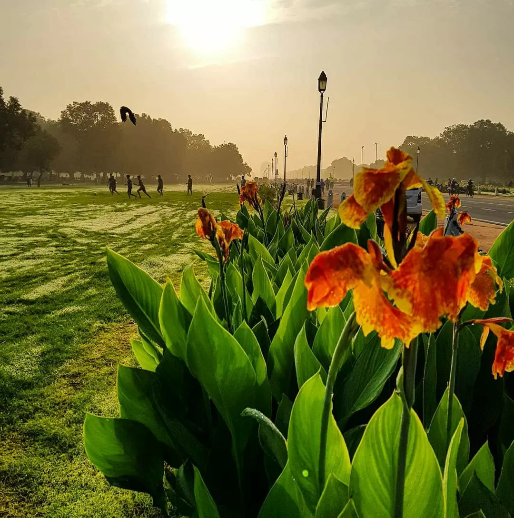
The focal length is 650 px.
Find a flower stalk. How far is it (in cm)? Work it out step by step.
Location: (331, 390)
Endpoints: (320, 485), (354, 311)
Span in pixels = √((354 − 320)² + (485 − 311)²) = 177 px
Actual span ≈ 28.0 cm
Depth = focal length × actual span ÷ span in pixels = 650 × 28.0 ÷ 177 = 102.8 cm
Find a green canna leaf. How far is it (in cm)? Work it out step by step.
Location: (311, 443)
Endpoints: (309, 379), (314, 512)
Span in pixels = √((314 − 309)² + (512 − 379)²) = 133 px
Actual span ≈ 22.0 cm
Depth = focal length × actual span ÷ span in pixels = 650 × 22.0 ÷ 133 = 107.5 cm
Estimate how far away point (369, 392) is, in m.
1.129
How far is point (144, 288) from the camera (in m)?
1.237
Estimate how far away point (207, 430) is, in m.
1.189
